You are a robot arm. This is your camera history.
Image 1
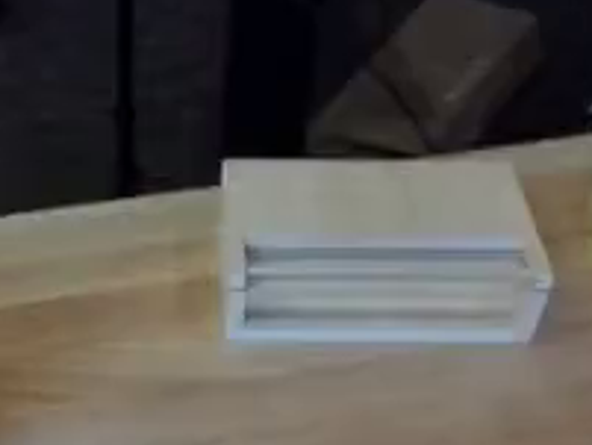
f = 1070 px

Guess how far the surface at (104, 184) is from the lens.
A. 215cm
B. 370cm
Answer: A
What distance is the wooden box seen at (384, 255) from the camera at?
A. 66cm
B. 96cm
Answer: A
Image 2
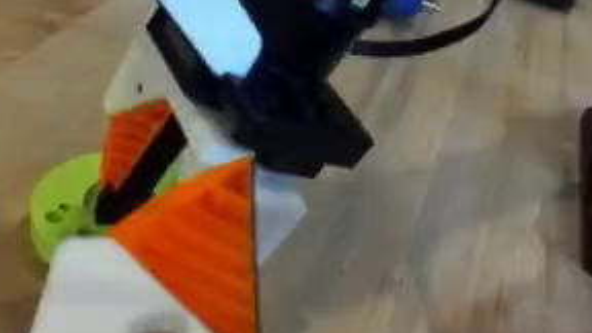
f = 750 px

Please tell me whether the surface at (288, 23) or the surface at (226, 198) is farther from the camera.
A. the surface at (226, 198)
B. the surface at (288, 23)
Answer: B
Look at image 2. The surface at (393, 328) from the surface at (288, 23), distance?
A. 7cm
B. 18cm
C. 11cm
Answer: B
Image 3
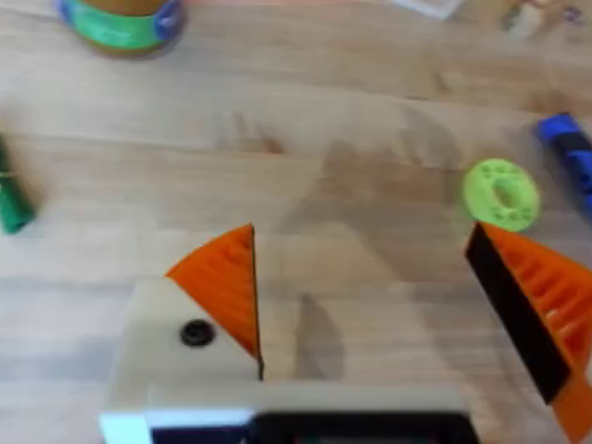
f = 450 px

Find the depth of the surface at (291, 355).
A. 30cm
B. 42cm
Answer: B
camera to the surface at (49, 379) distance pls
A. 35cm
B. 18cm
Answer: A
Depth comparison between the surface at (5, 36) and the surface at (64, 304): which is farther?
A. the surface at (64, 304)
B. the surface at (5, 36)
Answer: B
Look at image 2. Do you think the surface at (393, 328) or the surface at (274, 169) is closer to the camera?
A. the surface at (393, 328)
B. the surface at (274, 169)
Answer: B
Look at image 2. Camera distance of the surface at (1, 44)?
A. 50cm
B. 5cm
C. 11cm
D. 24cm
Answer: A
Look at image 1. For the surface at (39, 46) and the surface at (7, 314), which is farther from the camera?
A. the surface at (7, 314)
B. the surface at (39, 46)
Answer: B
